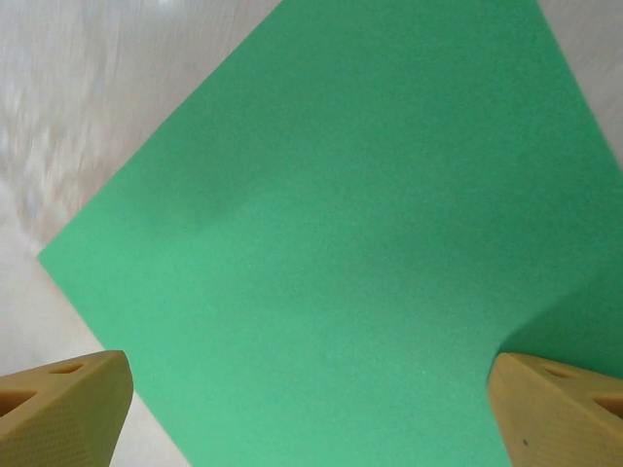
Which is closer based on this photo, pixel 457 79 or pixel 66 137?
pixel 457 79

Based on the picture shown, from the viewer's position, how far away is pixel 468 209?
79 millimetres

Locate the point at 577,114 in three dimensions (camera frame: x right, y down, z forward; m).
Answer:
(0.046, -0.020, 0.065)

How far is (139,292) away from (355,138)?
0.346 ft

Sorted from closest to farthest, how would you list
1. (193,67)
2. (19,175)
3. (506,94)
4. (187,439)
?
1. (506,94)
2. (193,67)
3. (19,175)
4. (187,439)

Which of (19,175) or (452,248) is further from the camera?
(19,175)

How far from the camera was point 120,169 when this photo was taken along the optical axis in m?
0.12

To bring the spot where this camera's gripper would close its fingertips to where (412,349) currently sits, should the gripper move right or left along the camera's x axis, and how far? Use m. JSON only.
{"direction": "right", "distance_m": 0.026}

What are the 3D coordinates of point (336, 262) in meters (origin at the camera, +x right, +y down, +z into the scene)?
(0.007, 0.008, 0.099)

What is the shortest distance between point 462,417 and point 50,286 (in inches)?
7.01

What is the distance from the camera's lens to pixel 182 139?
0.346ft

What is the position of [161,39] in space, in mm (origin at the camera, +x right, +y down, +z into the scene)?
(-37, -48, 96)

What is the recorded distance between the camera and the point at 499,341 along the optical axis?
3.46 inches

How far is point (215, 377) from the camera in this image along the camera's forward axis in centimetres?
14.5

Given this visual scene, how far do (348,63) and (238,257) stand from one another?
2.47 inches

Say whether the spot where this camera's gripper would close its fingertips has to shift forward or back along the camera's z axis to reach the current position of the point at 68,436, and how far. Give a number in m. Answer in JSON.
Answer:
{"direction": "back", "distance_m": 0.021}

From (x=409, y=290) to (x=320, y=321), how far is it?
0.03 metres

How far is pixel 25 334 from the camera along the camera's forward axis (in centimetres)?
21.0

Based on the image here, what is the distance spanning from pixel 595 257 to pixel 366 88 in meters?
0.06

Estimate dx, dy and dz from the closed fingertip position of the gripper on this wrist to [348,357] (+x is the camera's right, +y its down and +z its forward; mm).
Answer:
(11, 3, 17)

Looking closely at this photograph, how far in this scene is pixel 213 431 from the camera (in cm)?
16.2

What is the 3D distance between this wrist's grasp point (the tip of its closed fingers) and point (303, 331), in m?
0.02

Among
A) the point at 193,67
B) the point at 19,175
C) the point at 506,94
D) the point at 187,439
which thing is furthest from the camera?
the point at 187,439

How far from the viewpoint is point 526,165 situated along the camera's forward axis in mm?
71

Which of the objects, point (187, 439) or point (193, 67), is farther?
point (187, 439)

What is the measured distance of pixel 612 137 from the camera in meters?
0.06

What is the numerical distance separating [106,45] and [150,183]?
3.9 cm
